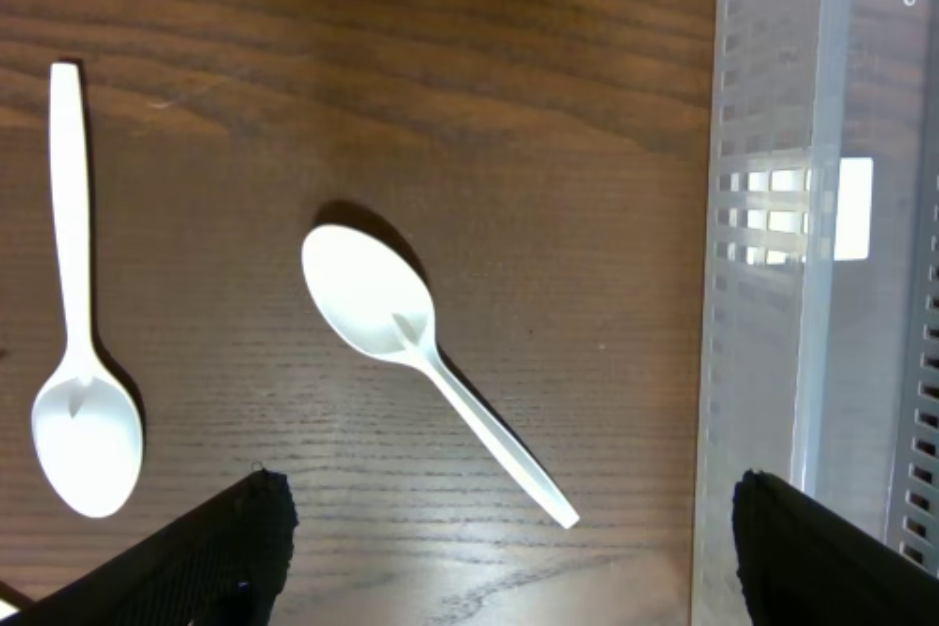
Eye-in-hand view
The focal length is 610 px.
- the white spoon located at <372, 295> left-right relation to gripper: left
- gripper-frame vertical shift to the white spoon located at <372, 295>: down by 3.3 centimetres
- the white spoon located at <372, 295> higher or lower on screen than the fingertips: higher
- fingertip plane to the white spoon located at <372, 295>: 13.9 centimetres
